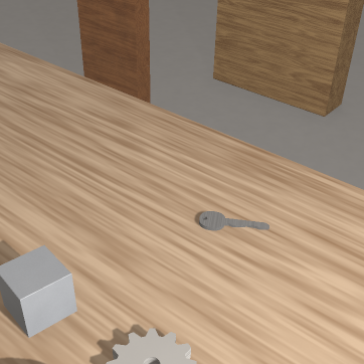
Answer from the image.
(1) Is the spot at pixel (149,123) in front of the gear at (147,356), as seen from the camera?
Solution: no
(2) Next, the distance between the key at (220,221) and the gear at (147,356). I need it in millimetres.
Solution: 133 millimetres
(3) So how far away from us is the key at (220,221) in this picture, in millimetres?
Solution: 383 millimetres
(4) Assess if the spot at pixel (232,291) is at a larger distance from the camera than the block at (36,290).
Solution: yes
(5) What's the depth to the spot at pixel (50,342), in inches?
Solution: 11.6 inches
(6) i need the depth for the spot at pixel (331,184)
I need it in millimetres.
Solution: 432 millimetres
